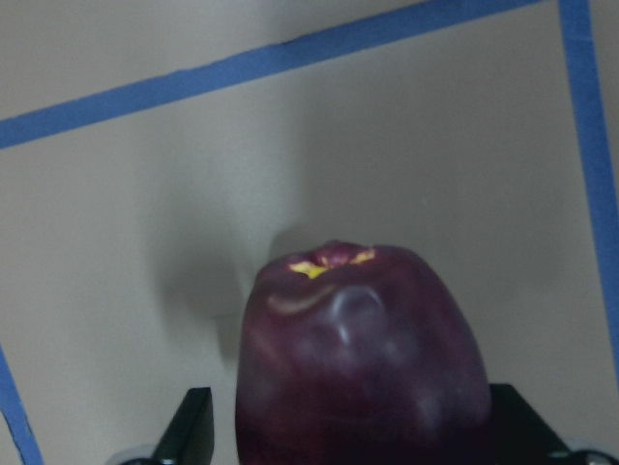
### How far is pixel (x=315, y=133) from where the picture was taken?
154mm

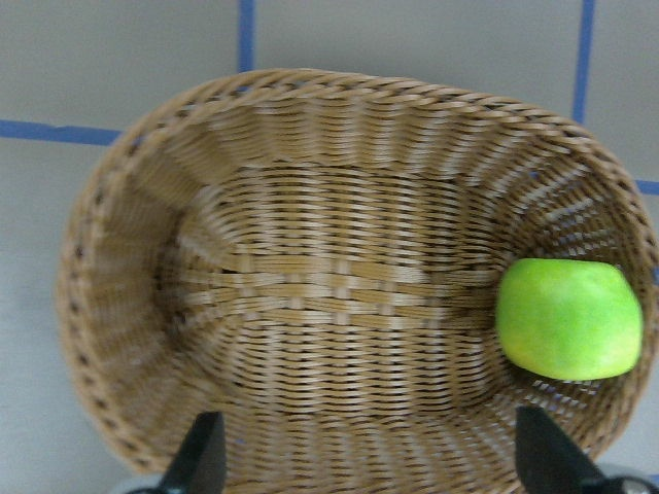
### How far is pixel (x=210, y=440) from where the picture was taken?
130mm

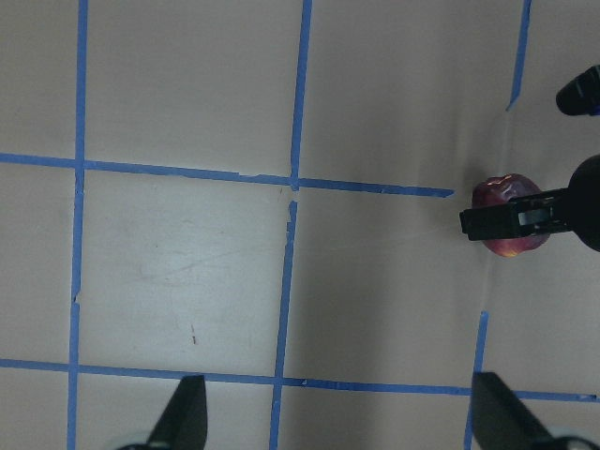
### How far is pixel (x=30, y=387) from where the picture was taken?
510mm

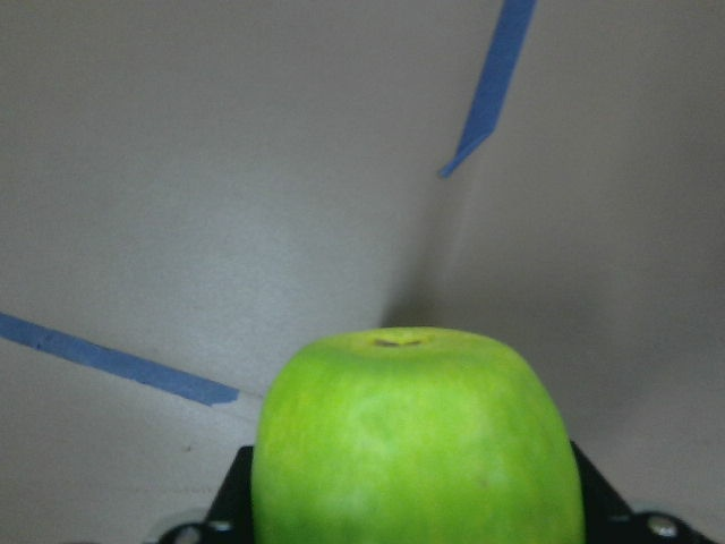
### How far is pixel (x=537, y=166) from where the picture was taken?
172mm

